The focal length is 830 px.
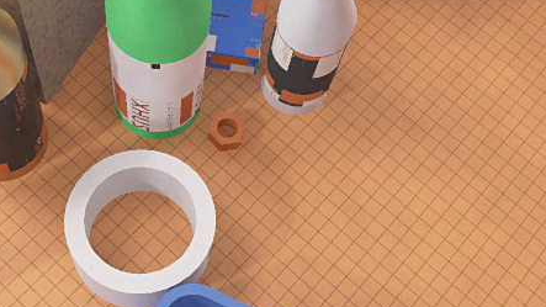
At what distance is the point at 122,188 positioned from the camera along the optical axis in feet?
1.968

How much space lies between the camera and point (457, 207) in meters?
0.644

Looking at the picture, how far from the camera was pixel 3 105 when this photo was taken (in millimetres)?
505

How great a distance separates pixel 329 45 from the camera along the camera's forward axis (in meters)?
0.558

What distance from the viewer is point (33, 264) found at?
58.3 cm
